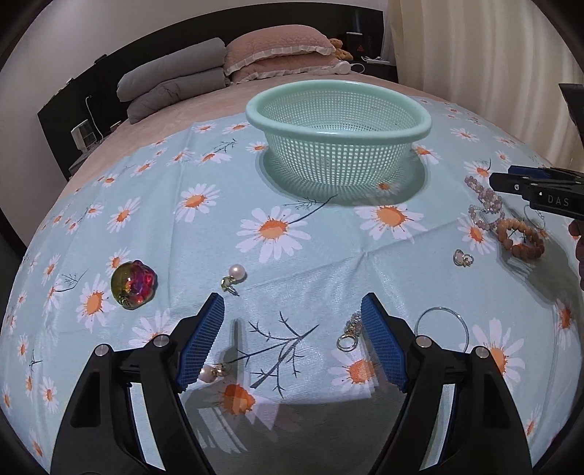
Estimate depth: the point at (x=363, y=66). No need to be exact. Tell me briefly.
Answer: The depth at the point at (x=363, y=66) is 116 cm.
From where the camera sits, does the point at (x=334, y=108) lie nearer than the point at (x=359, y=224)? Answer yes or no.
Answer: No.
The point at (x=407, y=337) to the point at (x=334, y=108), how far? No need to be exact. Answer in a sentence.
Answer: The estimated distance from the point at (x=334, y=108) to the point at (x=407, y=337) is 33 cm.
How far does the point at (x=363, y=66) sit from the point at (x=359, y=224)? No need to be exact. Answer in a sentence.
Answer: Measured in 3D, the distance from the point at (x=359, y=224) to the point at (x=363, y=66) is 158 cm.
